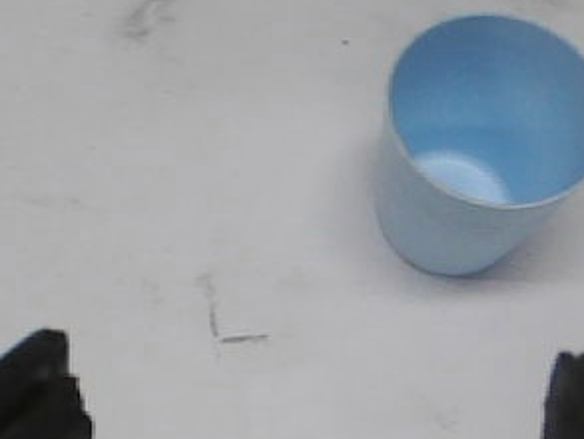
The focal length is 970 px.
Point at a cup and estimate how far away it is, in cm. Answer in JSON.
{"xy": [497, 120], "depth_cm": 38.5}
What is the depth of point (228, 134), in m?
0.40
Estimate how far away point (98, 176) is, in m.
0.39
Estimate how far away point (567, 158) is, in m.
0.35
